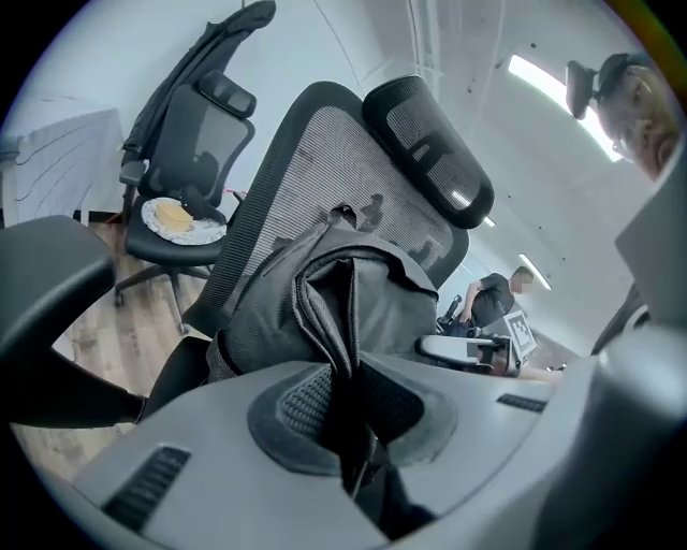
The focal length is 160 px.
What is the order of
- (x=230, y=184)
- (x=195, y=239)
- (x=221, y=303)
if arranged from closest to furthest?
(x=221, y=303)
(x=195, y=239)
(x=230, y=184)

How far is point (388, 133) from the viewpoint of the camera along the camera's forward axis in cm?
24.0

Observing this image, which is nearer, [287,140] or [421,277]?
[421,277]

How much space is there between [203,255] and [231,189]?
86.1 cm

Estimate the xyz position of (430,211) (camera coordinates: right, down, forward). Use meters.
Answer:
(0.209, -0.158, 0.354)

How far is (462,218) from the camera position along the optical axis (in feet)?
1.090

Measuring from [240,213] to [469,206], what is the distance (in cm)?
46.8

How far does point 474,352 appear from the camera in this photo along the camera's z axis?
0.514ft

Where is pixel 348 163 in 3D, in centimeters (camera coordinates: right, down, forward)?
(0.6, -20.0, 25.6)

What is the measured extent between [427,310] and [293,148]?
30.4cm

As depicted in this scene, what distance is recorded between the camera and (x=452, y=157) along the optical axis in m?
0.282

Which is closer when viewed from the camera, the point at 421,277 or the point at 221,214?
the point at 421,277

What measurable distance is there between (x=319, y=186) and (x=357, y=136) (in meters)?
0.120

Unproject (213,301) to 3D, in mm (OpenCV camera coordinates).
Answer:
(-219, 43, 225)

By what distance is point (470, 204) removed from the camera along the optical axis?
310 millimetres

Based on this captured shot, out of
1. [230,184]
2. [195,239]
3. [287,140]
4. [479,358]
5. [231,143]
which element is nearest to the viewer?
[479,358]

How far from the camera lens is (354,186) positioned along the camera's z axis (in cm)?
27.6

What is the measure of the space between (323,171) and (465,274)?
4.897m

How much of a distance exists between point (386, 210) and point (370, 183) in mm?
65

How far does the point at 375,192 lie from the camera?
296mm

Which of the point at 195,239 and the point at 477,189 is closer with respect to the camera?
the point at 477,189

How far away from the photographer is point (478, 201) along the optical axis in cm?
30.0

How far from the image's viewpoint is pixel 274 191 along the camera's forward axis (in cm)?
22.3
